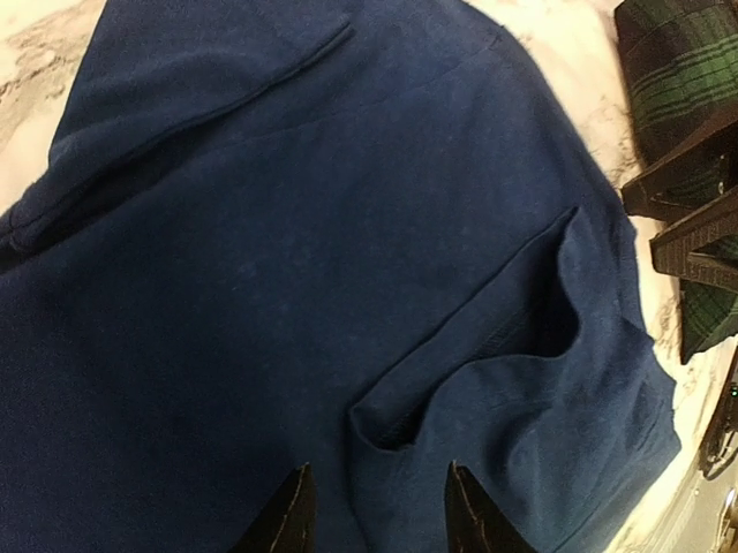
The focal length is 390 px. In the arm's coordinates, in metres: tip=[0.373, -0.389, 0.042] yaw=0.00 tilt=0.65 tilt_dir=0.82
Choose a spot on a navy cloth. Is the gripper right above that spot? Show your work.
Navy cloth: at (321, 233)
Where the gripper would land: (339, 449)
Offset right in the image ≈ -0.004 m
Offset up in the image ≈ 0.070 m
Image right, in the arm's axes = (cos(yaw), sin(yaw)) = (cos(0.00), sin(0.00)) = (1.000, 0.000)
Image up, in the arm's axes = (-sin(yaw), cos(yaw)) = (0.000, 1.000)
Move = offset right * image right + offset up * image up = -0.004 * (1.000, 0.000) + 0.070 * (0.000, 1.000) = (-0.004, 0.070) m
Target = tip + move = (0.373, -0.389) + (-0.004, 0.070) = (0.369, -0.319) m
Length of the move = sqrt((-0.004)^2 + 0.070^2) = 0.070 m
Lined up (within 0.02 m)? 0.070 >= 0.02, so no
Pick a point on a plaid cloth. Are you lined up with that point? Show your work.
Plaid cloth: at (677, 48)
Where the gripper would land: (339, 449)
Offset right in the image ≈ 0.222 m
Offset up in the image ≈ 0.213 m
Image right, in the arm's axes = (cos(yaw), sin(yaw)) = (cos(0.00), sin(0.00)) = (1.000, 0.000)
Image up, in the arm's axes = (-sin(yaw), cos(yaw)) = (0.000, 1.000)
Move = offset right * image right + offset up * image up = 0.222 * (1.000, 0.000) + 0.213 * (0.000, 1.000) = (0.222, 0.213) m
Target = tip + move = (0.373, -0.389) + (0.222, 0.213) = (0.595, -0.176) m
Length of the move = sqrt(0.222^2 + 0.213^2) = 0.308 m
Lined up (within 0.02 m)? 0.308 >= 0.02, so no
